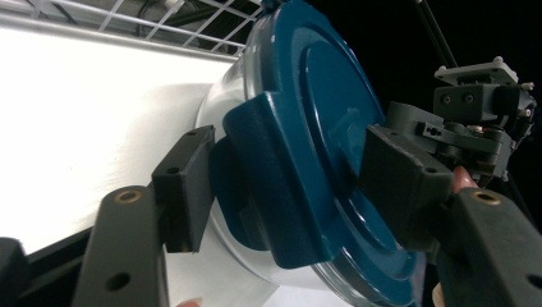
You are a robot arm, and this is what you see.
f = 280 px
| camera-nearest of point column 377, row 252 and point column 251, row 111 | point column 251, row 111 |
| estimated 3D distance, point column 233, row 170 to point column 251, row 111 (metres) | 0.024 |
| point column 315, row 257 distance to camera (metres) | 0.075 |
